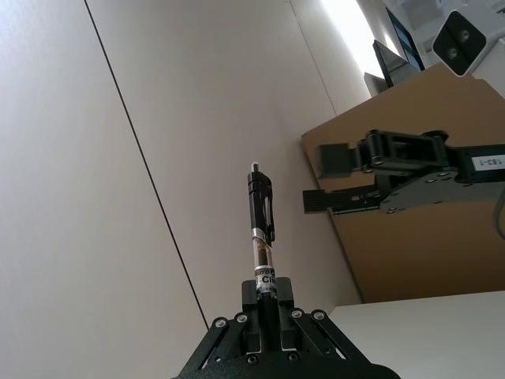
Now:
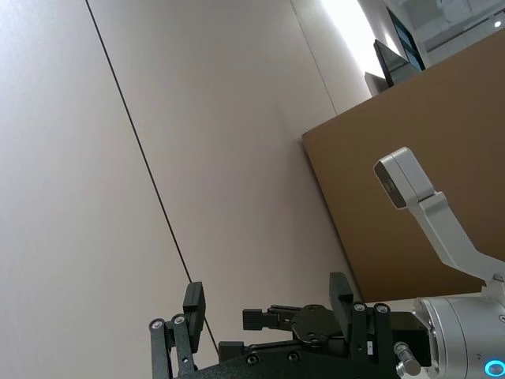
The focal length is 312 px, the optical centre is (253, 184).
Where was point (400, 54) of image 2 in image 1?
[399, 54]
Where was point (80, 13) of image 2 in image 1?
[80, 14]
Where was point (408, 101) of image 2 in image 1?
[408, 102]
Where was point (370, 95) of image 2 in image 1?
[369, 96]
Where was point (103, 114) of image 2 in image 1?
[103, 116]
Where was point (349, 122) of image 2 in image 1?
[349, 124]
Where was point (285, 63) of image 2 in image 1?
[284, 64]
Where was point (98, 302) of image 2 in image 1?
[97, 306]
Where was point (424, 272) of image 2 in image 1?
[424, 274]
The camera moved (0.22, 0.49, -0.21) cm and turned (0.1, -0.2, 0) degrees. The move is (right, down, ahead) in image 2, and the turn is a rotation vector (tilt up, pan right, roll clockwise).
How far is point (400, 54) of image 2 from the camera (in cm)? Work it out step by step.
Match in image 1: (399, 54)
Lens distortion: small
Corrected for the turn = (399, 54) rotated by (-0.1, 0.2, 0) degrees = (400, 54)
Disparity in x = 400 - 400 = 0 px, too small to triangulate
Depth: about 248.1 cm
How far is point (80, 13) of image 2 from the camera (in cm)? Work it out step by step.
Match in image 1: (80, 14)
Lens distortion: small
Corrected for the turn = (80, 14) rotated by (-0.1, 0.2, 0) degrees = (82, 15)
Disparity in x = 82 - 80 = 2 px, too small to triangulate
Depth: about 57.1 cm
